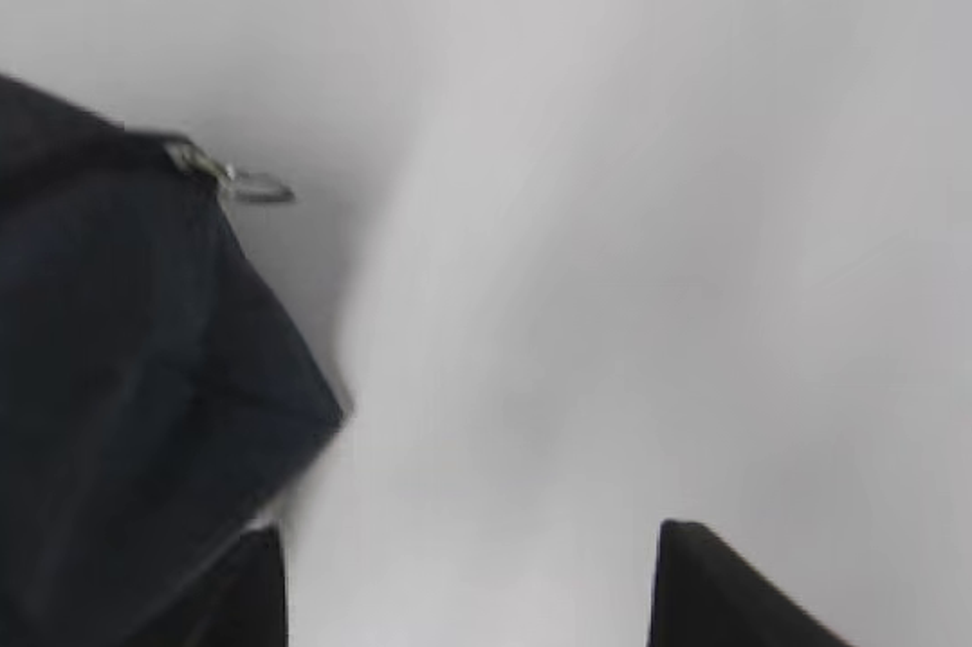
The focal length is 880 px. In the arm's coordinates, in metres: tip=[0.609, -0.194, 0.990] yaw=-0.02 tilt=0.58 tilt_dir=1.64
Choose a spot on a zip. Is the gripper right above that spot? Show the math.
Zip: pixel (244, 190)
Spot straight below the gripper: (489, 553)
Offset right in the picture ≈ -0.095 m
Offset up in the picture ≈ 0.143 m
Picture right, in the arm's axes = (cos(yaw), sin(yaw)) = (cos(-0.02), sin(-0.02)) = (1.000, -0.020)
Picture up, in the arm's axes = (-sin(yaw), cos(yaw)) = (0.020, 1.000)
Move = offset right * picture right + offset up * picture up = -0.095 * (1.000, -0.020) + 0.143 * (0.020, 1.000) = (-0.092, 0.145) m
Goal = tip + move = (0.609, -0.194) + (-0.092, 0.145) = (0.517, -0.049) m
Length of the move = sqrt((-0.092)^2 + 0.145^2) = 0.172 m
Lined up (within 0.02 m)? 0.172 >= 0.02, so no
